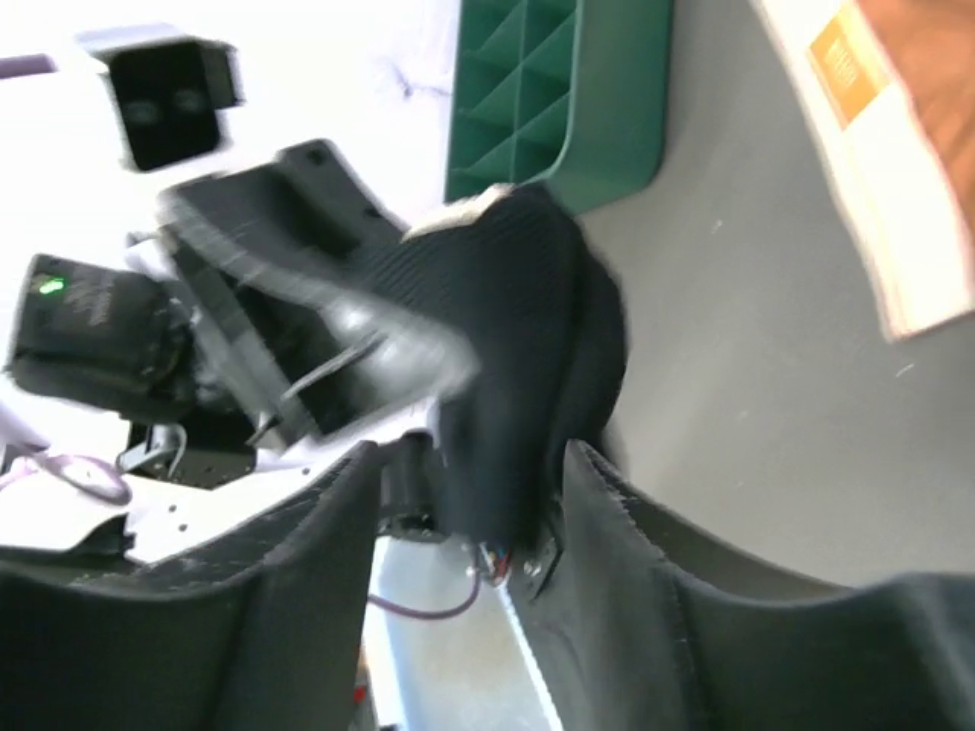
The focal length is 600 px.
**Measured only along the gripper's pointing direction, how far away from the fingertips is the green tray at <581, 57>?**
about 32 centimetres

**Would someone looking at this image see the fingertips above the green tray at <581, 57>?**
no

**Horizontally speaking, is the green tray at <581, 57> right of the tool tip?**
yes

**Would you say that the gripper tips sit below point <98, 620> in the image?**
no

